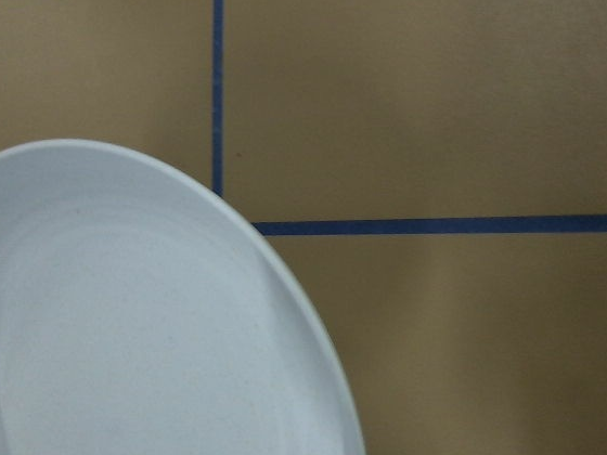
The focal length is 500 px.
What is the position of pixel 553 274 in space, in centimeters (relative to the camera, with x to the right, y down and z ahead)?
(14.5, 2.7, 28.6)

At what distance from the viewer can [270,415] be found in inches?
7.23

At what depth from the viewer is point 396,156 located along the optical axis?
330 millimetres

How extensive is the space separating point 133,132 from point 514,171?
0.31 m

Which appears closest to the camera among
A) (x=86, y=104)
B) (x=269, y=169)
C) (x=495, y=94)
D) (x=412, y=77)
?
(x=495, y=94)

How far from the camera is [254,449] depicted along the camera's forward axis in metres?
0.18

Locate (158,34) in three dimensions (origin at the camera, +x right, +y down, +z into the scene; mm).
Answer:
(-121, -162, 426)

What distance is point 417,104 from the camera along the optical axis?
32.4cm

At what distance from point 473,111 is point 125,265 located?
22.5 centimetres

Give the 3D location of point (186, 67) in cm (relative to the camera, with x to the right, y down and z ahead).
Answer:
(-9.4, -13.0, 41.1)

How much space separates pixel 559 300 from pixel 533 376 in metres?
0.05

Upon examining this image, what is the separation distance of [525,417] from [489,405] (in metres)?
0.02

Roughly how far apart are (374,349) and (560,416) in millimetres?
116

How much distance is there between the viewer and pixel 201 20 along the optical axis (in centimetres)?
40.6

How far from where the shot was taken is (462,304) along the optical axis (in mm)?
308

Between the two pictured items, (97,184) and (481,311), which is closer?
(97,184)

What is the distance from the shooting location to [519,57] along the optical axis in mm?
297

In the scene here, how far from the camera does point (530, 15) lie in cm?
29.4

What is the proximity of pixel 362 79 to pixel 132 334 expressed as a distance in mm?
230

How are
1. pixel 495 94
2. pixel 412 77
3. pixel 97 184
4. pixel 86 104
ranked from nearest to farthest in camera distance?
pixel 97 184
pixel 495 94
pixel 412 77
pixel 86 104

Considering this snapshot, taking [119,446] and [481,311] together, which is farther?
[481,311]

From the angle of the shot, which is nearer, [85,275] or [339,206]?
[85,275]

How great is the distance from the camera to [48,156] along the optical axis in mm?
182
